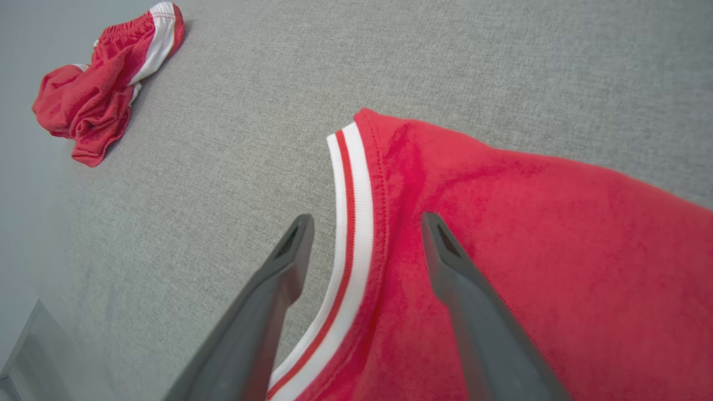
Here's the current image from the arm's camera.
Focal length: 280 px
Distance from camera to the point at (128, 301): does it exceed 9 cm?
Yes

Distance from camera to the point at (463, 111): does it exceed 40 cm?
No

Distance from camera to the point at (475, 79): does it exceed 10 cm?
Yes

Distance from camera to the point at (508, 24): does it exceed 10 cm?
Yes

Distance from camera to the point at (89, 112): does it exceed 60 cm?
No

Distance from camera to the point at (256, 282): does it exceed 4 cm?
Yes

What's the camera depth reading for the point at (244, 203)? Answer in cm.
19.2 cm

